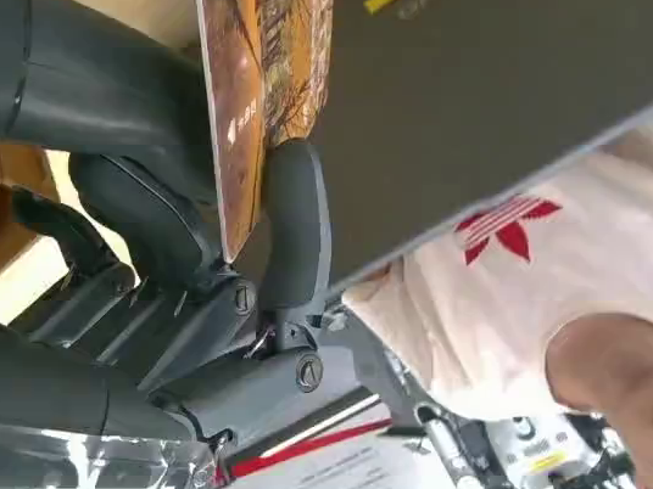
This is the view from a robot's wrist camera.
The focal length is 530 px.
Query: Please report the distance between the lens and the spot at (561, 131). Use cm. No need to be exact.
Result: about 19 cm
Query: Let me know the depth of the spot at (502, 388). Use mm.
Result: about 727 mm
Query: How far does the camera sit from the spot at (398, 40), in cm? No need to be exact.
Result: about 25 cm
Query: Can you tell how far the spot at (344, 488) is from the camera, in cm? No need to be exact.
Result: about 696 cm
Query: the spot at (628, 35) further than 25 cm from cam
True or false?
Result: false
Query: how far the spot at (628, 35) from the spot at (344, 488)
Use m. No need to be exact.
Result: about 7.55 m
